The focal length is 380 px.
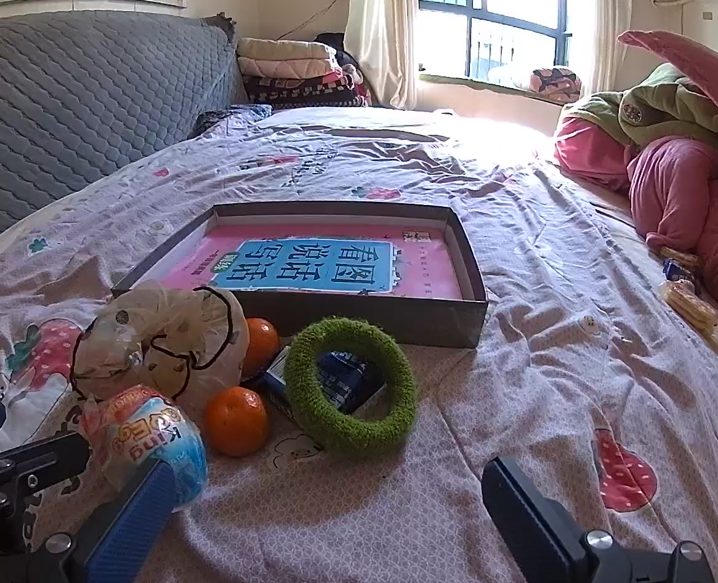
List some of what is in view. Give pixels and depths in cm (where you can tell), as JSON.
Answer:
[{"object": "dark shallow box", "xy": [471, 310], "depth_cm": 25.2}, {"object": "white drawstring pouch", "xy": [163, 335], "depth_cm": 19.1}, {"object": "green fuzzy ring", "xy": [354, 397]}]

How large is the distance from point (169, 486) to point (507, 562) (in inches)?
5.92

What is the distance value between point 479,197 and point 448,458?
0.489 m

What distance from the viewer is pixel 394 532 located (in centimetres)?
15.1

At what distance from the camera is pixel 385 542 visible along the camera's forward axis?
0.476 ft

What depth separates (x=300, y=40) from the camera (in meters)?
2.337

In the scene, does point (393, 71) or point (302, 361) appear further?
point (393, 71)

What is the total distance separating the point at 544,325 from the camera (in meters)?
0.299

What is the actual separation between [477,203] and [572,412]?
415 mm

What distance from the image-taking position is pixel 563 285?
0.359m

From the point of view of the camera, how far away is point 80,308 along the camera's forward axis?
30.5 centimetres

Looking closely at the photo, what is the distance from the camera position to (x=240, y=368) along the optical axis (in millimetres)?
210

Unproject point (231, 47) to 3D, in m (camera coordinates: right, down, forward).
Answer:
(-0.587, -1.245, 1.516)

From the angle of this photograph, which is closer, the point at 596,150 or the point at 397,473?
the point at 397,473

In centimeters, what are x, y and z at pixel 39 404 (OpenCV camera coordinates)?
(-23.8, 7.3, 19.7)

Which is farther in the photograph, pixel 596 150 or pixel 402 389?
pixel 596 150

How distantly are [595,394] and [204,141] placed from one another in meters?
1.001

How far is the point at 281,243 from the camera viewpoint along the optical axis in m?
0.415
